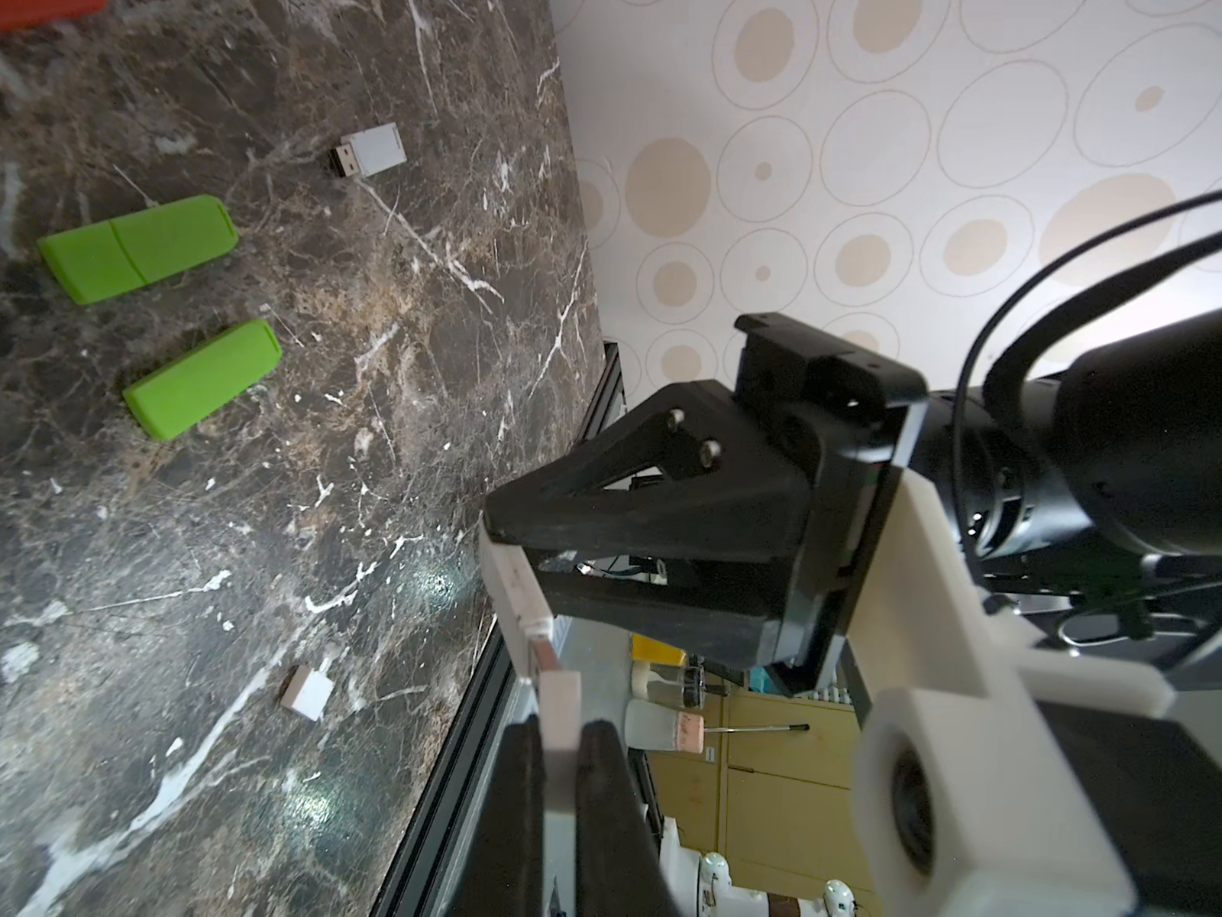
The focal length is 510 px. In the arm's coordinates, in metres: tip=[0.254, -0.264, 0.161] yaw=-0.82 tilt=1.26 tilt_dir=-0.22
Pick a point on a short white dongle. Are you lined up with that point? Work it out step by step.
Short white dongle: pixel (370, 150)
Going straight down, the gripper lands at: (556, 749)
Gap right in the image: about 0.102 m, ignoring height (the point only appears left of the landing spot because of the viewpoint)
Gap up in the image: about 0.212 m
Image right, in the arm's axes = (cos(yaw), sin(yaw)) = (cos(-0.82), sin(-0.82)) = (0.682, -0.731)
Image up, in the arm's axes = (-sin(yaw), cos(yaw)) = (0.731, 0.682)
Move = gap right * image right + gap up * image up = 0.102 * (0.682, -0.731) + 0.212 * (0.731, 0.682) = (0.225, 0.070) m
New position = tip + move = (0.254, -0.264) + (0.225, 0.070) = (0.479, -0.194) m
Length of the move = sqrt(0.225^2 + 0.070^2) = 0.236 m
Lined up (within 0.02 m)? 0.236 >= 0.02, so no
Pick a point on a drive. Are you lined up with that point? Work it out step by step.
Drive: pixel (515, 589)
Going straight down, the gripper lands at: (556, 749)
Gap right in the image: about 0.025 m, ignoring height (the point only appears left of the landing spot because of the viewpoint)
Gap up in the image: about 0.023 m
Image right, in the arm's axes = (cos(yaw), sin(yaw)) = (cos(-0.82), sin(-0.82)) = (0.682, -0.731)
Image up, in the arm's axes = (-sin(yaw), cos(yaw)) = (0.731, 0.682)
Move = gap right * image right + gap up * image up = 0.025 * (0.682, -0.731) + 0.023 * (0.731, 0.682) = (0.034, -0.003) m
New position = tip + move = (0.254, -0.264) + (0.034, -0.003) = (0.288, -0.267) m
Length of the move = sqrt(0.034^2 + (-0.003)^2) = 0.034 m
Lined up (within 0.02 m)? 0.034 >= 0.02, so no
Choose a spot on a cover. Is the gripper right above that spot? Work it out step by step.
Cover: pixel (561, 709)
Going straight down, the gripper lands at: (556, 749)
Gap right in the image: about -0.002 m
Gap up in the image: about 0.008 m
Image right, in the arm's axes = (cos(yaw), sin(yaw)) = (cos(-0.82), sin(-0.82)) = (0.682, -0.731)
Image up, in the arm's axes = (-sin(yaw), cos(yaw)) = (0.731, 0.682)
Move = gap right * image right + gap up * image up = -0.002 * (0.682, -0.731) + 0.008 * (0.731, 0.682) = (0.004, 0.007) m
New position = tip + move = (0.254, -0.264) + (0.004, 0.007) = (0.258, -0.257) m
Length of the move = sqrt(0.004^2 + 0.007^2) = 0.008 m
Lined up (within 0.02 m)? 0.008 < 0.02, so yes
